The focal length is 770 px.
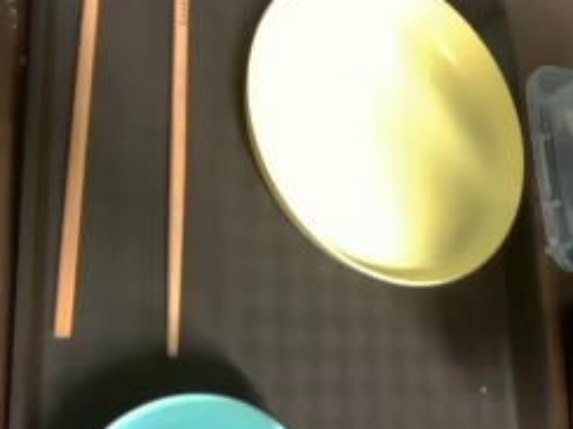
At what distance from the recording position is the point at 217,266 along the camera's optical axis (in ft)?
1.206

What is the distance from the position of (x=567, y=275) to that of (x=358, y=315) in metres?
0.163

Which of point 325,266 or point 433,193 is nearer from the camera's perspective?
point 325,266

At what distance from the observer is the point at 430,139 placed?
45.8 centimetres

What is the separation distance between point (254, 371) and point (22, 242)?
0.406 feet

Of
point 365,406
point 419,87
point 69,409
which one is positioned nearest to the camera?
point 69,409

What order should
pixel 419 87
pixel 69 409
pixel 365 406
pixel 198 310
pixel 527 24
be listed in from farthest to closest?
pixel 527 24 → pixel 419 87 → pixel 365 406 → pixel 198 310 → pixel 69 409

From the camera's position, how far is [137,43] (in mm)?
378

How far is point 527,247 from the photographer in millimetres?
476

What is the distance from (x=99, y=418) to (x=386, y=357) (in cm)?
15.7

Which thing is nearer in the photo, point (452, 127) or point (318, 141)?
point (318, 141)

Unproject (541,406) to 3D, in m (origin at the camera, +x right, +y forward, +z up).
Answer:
(0.148, 0.447, -0.113)

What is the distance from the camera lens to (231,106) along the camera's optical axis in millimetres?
396

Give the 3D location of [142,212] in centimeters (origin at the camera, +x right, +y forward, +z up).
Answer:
(-6.8, 35.6, 0.1)

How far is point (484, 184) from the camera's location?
0.463 m

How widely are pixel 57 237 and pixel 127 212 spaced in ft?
0.118

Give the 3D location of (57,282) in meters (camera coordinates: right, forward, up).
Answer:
(-0.100, 0.326, -0.030)

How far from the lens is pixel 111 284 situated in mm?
339

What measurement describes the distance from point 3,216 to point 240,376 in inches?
5.15

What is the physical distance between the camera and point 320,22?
43.6cm

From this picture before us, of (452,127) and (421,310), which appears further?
(452,127)

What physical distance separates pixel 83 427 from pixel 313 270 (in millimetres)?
142

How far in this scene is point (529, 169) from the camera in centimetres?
49.2
